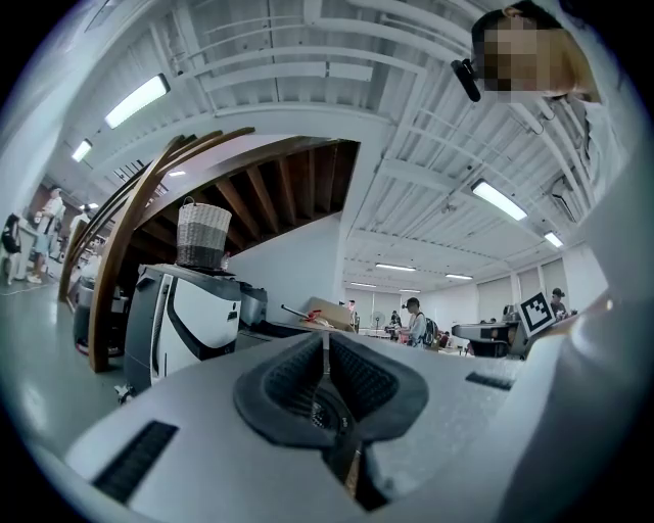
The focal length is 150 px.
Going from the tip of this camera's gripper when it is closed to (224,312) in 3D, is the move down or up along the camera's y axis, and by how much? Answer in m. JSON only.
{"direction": "down", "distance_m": 0.268}

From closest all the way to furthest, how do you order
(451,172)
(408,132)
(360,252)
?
1. (408,132)
2. (451,172)
3. (360,252)

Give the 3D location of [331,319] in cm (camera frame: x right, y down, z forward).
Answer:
(7.8, 77.2, 188.7)

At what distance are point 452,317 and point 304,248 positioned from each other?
19.406 feet

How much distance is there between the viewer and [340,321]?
1.898 metres

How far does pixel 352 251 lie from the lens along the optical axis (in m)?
4.104

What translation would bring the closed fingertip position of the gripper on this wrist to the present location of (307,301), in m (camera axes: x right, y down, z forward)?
(-0.263, 0.542, 1.966)

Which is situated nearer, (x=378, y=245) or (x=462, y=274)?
(x=378, y=245)

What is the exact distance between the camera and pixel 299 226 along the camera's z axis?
226.8 cm

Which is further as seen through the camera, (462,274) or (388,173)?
(462,274)

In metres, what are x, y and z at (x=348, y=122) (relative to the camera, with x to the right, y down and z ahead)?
(0.189, -1.103, 0.987)

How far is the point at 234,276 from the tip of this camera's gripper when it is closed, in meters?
1.084

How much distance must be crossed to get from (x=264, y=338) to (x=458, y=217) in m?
3.172

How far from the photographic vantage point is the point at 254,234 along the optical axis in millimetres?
1924

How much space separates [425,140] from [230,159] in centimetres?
187.2

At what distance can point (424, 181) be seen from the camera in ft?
4.812

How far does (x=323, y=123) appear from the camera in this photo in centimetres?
101.8

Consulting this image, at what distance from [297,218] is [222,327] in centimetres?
183.2

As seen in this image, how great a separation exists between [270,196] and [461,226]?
3.290 meters

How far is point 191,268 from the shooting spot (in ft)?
2.572

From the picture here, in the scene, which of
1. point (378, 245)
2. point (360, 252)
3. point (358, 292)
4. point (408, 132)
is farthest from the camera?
point (358, 292)

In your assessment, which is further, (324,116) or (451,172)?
(451,172)

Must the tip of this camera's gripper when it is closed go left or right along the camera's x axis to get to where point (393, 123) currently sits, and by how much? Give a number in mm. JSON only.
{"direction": "right", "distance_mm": 534}

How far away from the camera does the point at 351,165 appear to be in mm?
1608

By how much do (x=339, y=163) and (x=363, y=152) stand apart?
401 mm

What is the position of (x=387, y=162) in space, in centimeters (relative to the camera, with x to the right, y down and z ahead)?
(67.7, -104.7, 144.8)

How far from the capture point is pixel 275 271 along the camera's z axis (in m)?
2.105
